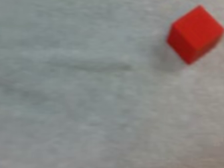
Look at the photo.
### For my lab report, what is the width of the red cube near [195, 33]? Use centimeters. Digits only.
5.2

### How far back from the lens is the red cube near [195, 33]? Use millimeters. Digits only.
424

